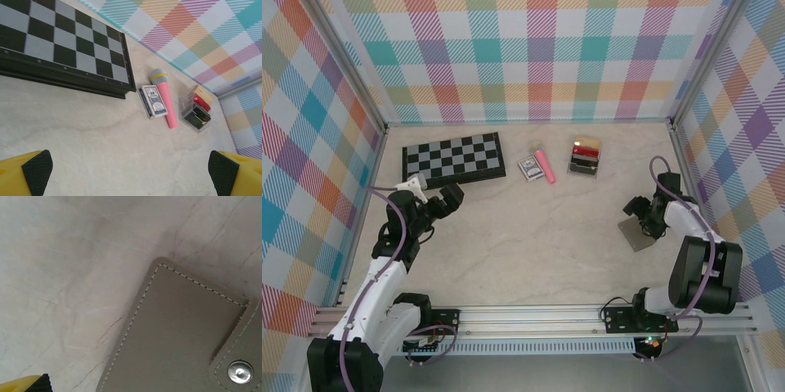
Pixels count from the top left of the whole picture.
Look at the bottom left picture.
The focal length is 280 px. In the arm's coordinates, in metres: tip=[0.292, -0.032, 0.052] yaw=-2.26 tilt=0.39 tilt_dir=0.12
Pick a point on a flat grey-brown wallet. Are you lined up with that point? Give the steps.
Flat grey-brown wallet: pixel (210, 375)
Spot straight below the gripper: (181, 350)
Error right in the image ≈ 0.012 m
Error up in the image ≈ -0.010 m
Image right, in the arm's axes = (cos(yaw), sin(yaw)) = (cos(-2.26), sin(-2.26)) = (-0.636, -0.772)
Image up, in the arm's axes = (-sin(yaw), cos(yaw)) = (0.772, -0.636)
Move = error right * image right + error up * image up = 0.012 * (-0.636, -0.772) + (-0.010) * (0.772, -0.636) = (-0.015, -0.003) m
New position = tip + move = (0.292, -0.032) + (-0.015, -0.003) = (0.277, -0.035) m
Distance to move = sqrt((-0.015)^2 + (-0.003)^2) = 0.015 m
Lined up (within 0.02 m)? 0.015 < 0.02, so yes
